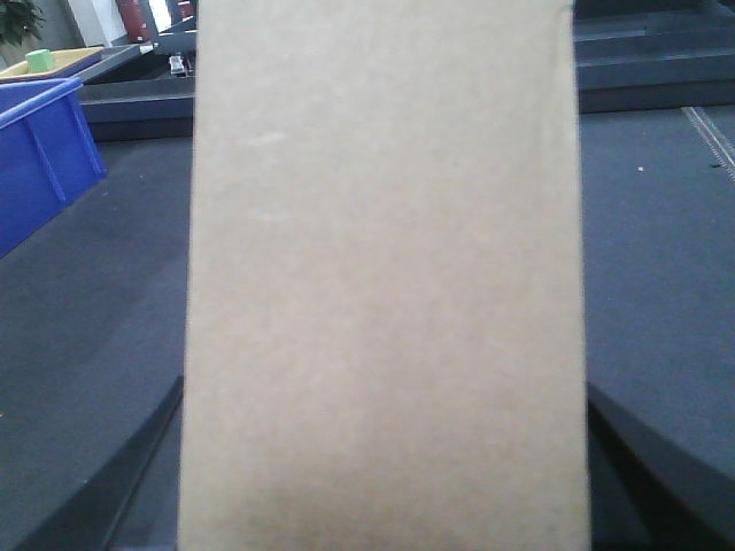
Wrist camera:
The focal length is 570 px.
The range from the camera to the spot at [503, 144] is 7.9 centimeters.
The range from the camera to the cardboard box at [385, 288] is 8.0 centimeters.
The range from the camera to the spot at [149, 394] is 54.3 centimeters.
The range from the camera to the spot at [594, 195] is 76.2 centimeters.
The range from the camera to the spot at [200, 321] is 8.3 centimeters.
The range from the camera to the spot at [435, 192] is 8.0 centimeters.
